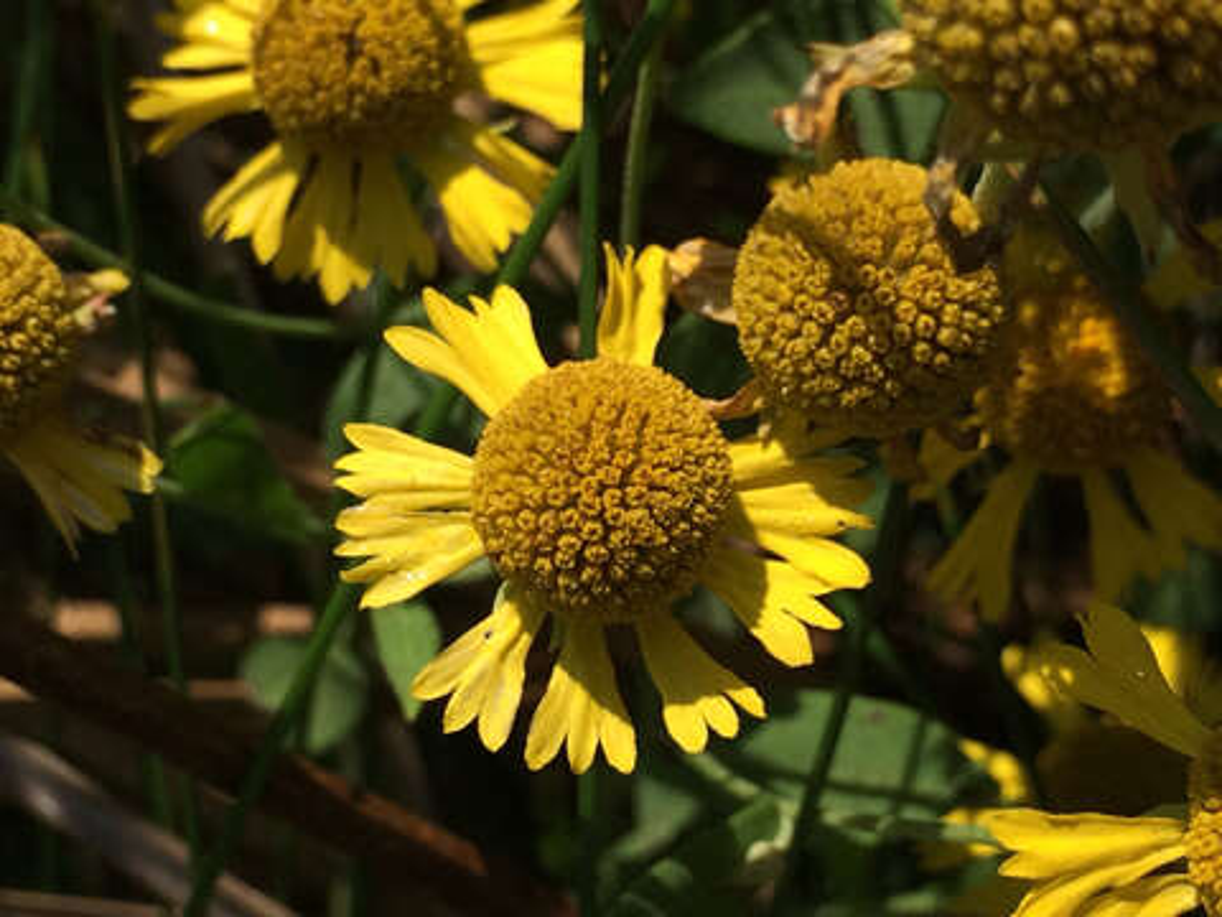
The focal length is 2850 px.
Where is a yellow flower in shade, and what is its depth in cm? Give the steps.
Location: (591, 523)
Endpoints: (352, 426), (810, 645)
Size in pixels = sqrt((810 - 352)^2 + (645 - 426)^2) = 508 px
True size ≈ 2.8 cm
Distance = focal length * true size / size in pixels = 2850 * 2.8 / 508 = 15.7 cm
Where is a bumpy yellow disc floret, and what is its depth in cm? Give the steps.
Location: (864, 301)
Endpoints: (795, 184), (933, 421)
Size in pixels = sqrt((933 - 795)^2 + (421 - 184)^2) = 274 px
True size ≈ 1.4 cm
Distance = focal length * true size / size in pixels = 2850 * 1.4 / 274 = 14.6 cm
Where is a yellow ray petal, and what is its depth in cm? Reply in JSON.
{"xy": [1123, 681], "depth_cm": 15.0}
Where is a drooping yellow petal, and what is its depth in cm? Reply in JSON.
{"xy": [1078, 841], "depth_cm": 14.9}
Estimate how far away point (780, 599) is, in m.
0.16
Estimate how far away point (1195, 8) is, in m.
0.13
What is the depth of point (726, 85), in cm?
18.5
